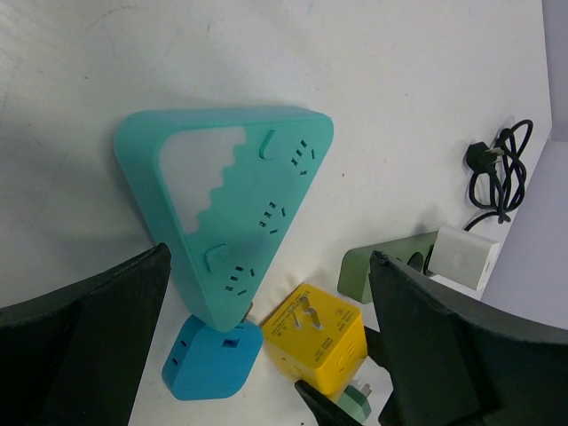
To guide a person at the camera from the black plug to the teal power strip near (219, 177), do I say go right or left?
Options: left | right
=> left
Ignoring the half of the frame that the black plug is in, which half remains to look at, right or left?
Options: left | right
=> left
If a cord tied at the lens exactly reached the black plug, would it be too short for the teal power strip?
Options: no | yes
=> no
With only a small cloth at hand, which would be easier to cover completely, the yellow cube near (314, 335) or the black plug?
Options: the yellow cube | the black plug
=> the black plug
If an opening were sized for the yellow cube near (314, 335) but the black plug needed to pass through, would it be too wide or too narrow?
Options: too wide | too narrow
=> too wide
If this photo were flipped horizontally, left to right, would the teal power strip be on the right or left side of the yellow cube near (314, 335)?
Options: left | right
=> right
